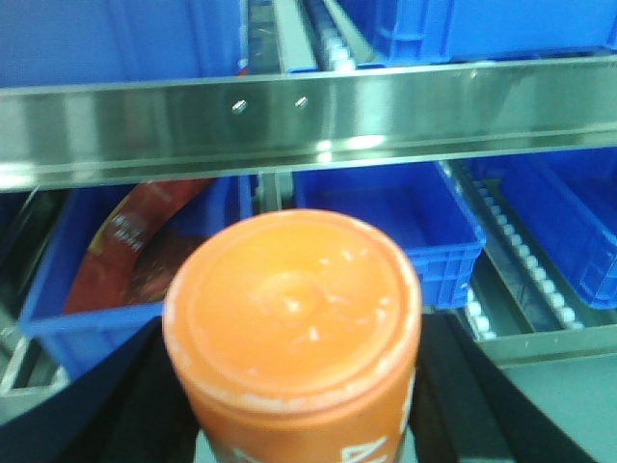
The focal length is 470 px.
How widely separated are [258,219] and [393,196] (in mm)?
1069

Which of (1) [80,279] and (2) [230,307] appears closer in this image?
(2) [230,307]

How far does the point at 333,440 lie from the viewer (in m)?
0.078

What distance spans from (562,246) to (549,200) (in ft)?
0.438

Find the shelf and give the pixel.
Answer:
(290,120)

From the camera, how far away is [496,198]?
4.587 ft

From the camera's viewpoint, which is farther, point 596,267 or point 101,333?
point 596,267

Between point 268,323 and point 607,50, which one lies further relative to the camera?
point 607,50

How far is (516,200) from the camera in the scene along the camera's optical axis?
1.330 metres

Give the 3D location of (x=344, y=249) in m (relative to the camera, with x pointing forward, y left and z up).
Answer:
(0.098, -0.010, -0.008)

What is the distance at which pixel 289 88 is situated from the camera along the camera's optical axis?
15.90 inches

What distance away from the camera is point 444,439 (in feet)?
0.242

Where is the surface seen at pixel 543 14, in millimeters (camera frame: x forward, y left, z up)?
(474, -243, 193)

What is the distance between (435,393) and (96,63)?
1.340 feet

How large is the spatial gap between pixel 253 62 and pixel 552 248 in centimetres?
102.4

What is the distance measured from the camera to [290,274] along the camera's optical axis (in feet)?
0.303

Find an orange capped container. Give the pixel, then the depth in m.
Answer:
[291,309], 0.087 m

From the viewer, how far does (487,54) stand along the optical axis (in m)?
0.496

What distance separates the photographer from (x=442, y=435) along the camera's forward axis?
0.075 m
